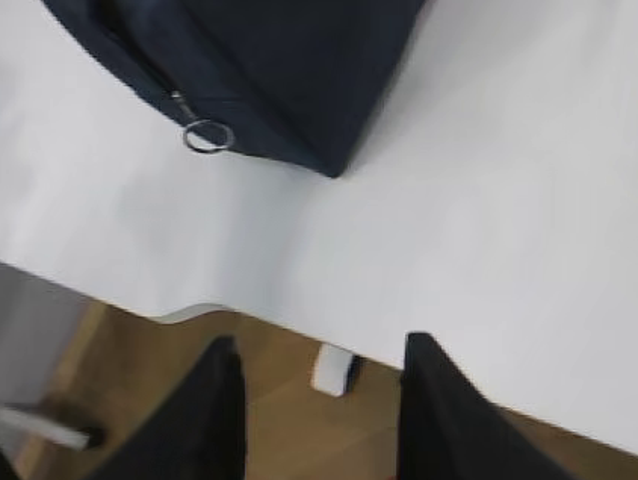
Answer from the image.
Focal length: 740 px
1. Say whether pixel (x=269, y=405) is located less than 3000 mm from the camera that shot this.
Yes
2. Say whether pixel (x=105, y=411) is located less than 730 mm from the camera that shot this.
No
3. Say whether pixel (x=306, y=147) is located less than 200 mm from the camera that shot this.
No
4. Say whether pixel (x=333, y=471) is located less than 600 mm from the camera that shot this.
No
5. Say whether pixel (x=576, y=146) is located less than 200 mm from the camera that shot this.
No
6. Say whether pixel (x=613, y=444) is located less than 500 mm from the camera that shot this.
Yes
